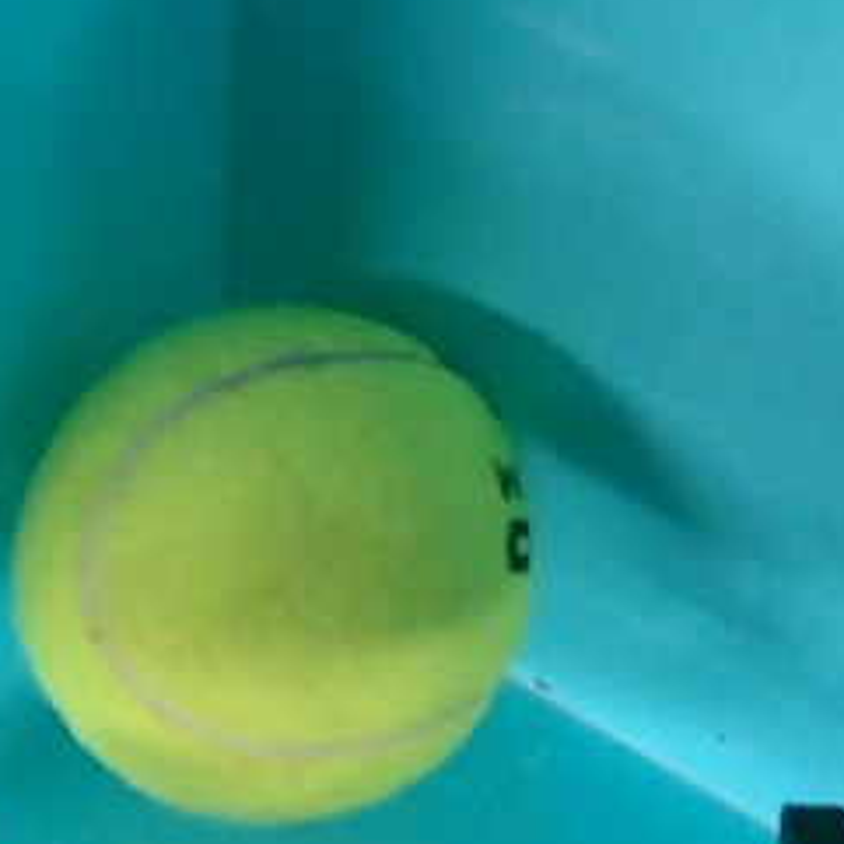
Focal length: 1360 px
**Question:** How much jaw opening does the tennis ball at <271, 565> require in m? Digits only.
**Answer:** 0.06

